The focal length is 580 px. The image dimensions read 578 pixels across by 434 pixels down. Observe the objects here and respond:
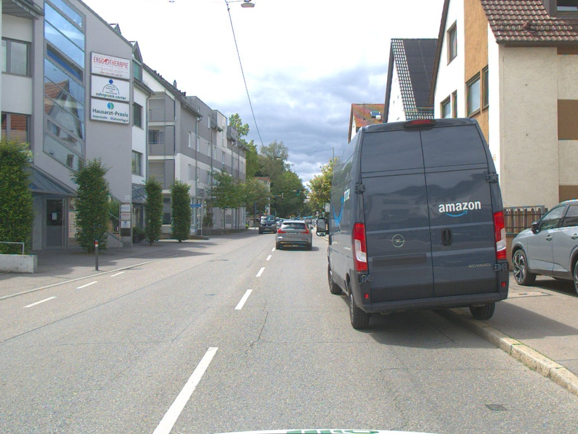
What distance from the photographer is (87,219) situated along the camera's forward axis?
25.4m

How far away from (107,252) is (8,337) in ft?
64.3

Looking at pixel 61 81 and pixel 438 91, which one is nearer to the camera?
pixel 438 91

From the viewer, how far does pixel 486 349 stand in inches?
279

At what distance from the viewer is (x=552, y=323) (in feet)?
25.7

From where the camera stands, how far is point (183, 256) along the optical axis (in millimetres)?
26810

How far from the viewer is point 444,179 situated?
24.5ft

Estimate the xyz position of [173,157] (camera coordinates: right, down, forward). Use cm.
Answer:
(-1022, -506, 5199)

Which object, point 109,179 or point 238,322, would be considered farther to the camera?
point 109,179

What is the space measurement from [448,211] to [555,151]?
1481 centimetres

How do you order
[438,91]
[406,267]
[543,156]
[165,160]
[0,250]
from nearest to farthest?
[406,267], [0,250], [543,156], [438,91], [165,160]

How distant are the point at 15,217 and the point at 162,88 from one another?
115 feet

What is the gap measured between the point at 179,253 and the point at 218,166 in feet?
124

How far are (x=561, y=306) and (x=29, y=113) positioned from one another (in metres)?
25.2

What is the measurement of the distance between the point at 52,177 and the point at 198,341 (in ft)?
73.8

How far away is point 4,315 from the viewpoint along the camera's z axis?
1026 cm

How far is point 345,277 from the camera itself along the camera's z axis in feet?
30.3

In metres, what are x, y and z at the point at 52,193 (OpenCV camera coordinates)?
(-10.28, -0.96, 25.63)

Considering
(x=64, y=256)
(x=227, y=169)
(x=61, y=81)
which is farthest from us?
(x=227, y=169)

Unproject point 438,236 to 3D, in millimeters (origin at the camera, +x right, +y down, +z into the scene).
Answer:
(1914, 234, 7435)

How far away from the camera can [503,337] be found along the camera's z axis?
7094 mm

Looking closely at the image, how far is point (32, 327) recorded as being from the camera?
902cm

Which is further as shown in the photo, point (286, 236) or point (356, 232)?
point (286, 236)
